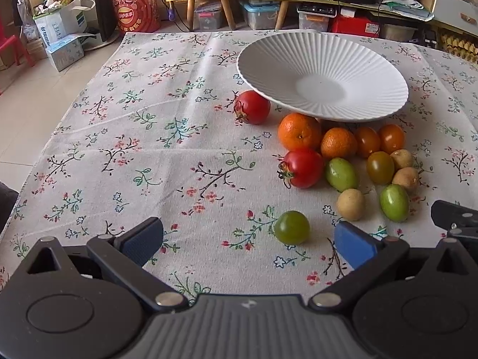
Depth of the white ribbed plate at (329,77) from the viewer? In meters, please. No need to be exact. 0.34 meters
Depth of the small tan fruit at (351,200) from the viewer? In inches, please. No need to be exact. 8 inches
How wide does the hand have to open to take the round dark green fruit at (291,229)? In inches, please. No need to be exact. 1 inch
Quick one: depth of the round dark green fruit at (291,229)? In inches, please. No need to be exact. 8 inches
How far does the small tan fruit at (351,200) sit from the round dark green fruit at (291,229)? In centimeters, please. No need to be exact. 6 centimeters
